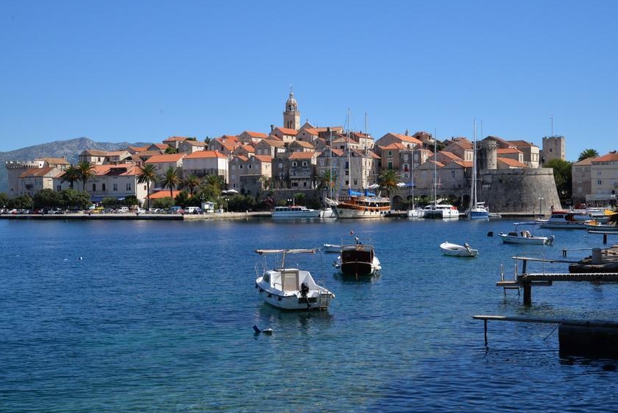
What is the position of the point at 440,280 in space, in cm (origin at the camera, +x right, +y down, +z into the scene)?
(673, 378, 3743)

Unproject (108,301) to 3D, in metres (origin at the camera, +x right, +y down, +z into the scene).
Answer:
(-8.82, 4.18, 32.03)

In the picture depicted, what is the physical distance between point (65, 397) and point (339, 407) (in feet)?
21.1

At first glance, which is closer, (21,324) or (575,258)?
(21,324)

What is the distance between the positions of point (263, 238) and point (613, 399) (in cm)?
5849

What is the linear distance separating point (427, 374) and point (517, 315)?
30.7 feet

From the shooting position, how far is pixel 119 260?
5262 cm

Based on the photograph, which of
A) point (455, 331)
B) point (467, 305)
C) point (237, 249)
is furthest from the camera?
point (237, 249)

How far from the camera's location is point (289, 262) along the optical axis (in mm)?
46574

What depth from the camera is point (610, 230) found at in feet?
232

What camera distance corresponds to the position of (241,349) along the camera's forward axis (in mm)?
21720

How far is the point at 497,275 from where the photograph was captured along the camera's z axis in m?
39.3

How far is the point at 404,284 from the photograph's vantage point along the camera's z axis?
36418mm

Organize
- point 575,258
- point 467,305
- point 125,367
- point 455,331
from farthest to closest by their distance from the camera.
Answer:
point 575,258, point 467,305, point 455,331, point 125,367

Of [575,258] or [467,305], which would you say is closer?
[467,305]

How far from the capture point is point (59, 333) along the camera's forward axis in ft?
81.0

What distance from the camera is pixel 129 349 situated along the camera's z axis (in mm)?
21924

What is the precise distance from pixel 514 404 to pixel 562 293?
1736 cm

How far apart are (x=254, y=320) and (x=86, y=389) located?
31.1 ft

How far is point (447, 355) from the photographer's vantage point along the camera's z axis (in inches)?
799

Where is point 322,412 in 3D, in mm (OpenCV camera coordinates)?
(285, 4428, 15756)

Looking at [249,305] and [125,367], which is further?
[249,305]

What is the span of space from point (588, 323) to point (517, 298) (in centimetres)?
1056
